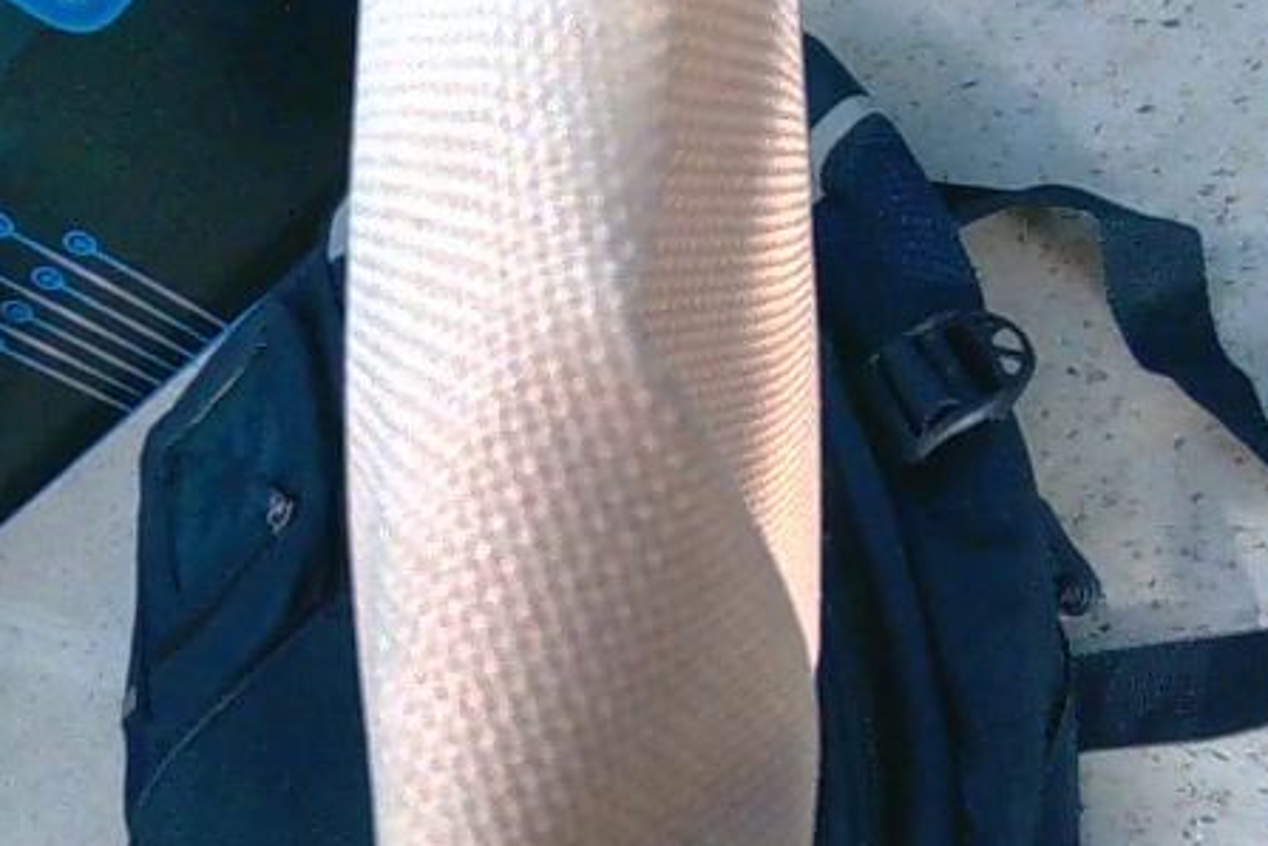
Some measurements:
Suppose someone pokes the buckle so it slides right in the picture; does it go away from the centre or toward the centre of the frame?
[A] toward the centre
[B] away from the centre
[B] away from the centre
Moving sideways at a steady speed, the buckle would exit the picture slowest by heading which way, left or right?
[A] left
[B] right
[A] left
